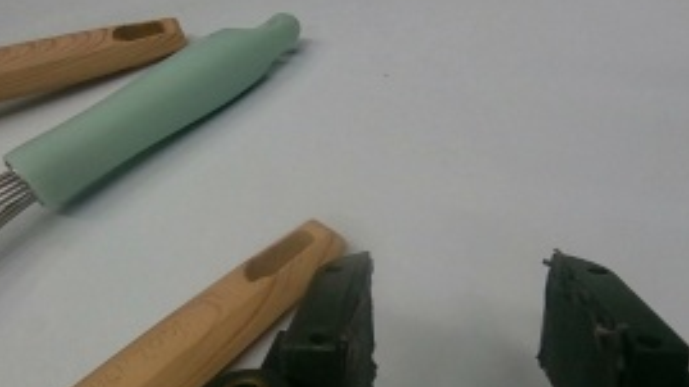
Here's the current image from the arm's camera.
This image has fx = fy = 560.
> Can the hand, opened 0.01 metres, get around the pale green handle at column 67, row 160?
no
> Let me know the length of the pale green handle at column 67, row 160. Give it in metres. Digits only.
0.123
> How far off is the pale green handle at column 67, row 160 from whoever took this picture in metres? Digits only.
0.193
